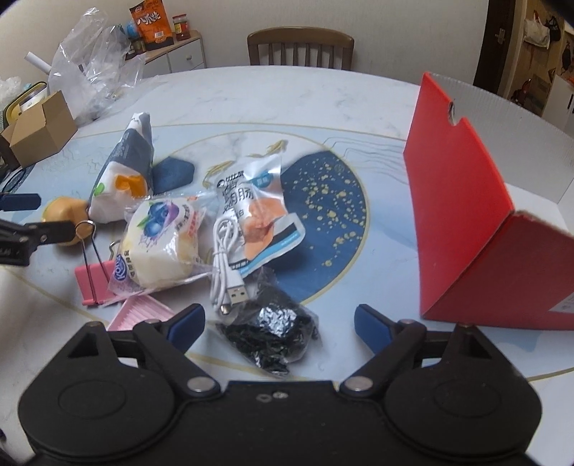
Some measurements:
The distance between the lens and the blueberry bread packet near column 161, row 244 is 15.7 centimetres.
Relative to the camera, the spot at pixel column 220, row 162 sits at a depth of 28.1 centimetres.
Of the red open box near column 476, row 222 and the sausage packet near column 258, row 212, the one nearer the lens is the red open box.
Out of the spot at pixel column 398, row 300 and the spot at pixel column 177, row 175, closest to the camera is the spot at pixel column 398, row 300.
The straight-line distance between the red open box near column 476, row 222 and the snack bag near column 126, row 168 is 25.9 centimetres.
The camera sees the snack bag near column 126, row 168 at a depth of 20.0 centimetres.
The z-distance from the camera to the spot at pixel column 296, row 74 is 47.0 centimetres.
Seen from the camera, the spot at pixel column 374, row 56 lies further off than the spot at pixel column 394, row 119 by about 56.1 centimetres.
